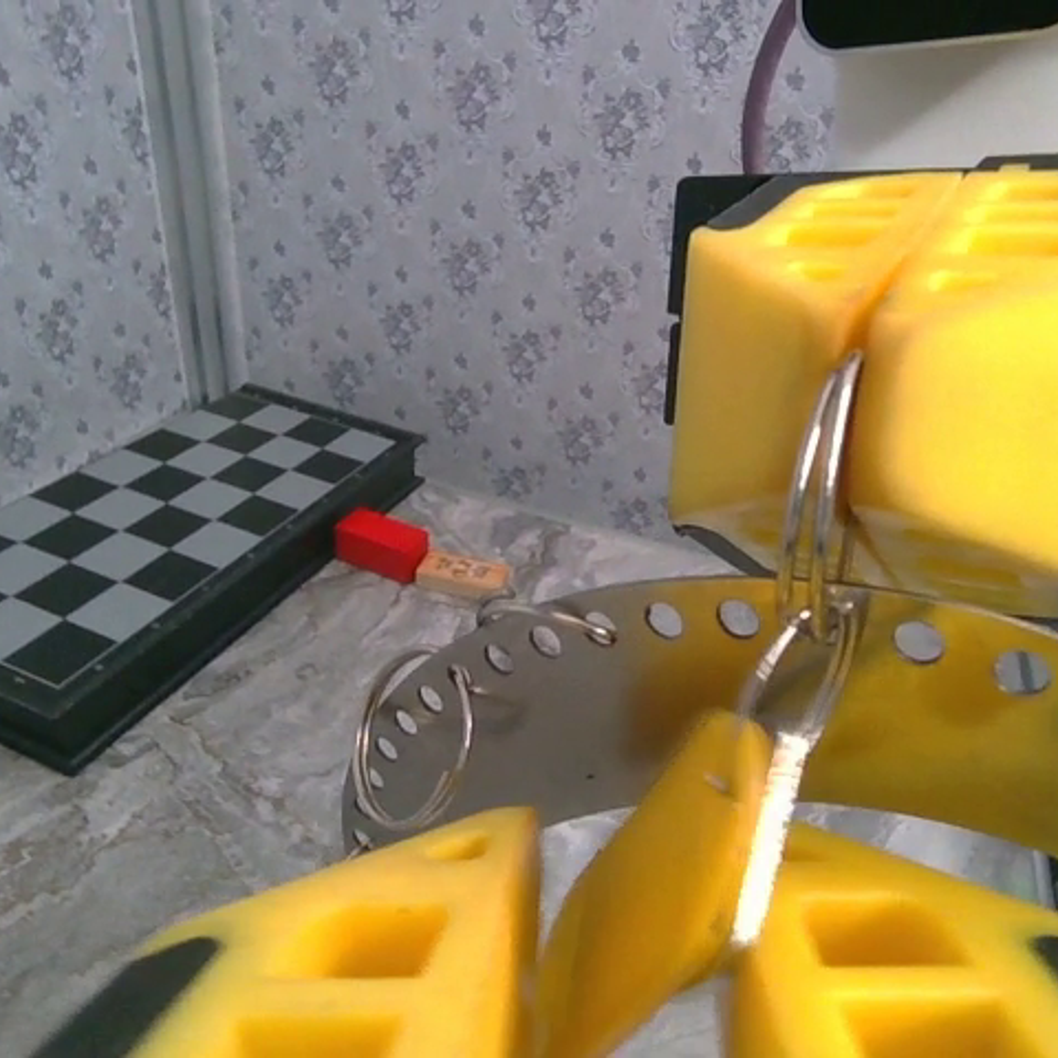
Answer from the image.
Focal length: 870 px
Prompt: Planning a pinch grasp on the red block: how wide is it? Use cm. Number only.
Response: 3.8

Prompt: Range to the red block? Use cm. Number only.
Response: 60.6

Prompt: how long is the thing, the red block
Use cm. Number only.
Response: 6.7

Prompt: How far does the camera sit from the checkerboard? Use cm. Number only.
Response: 48.3

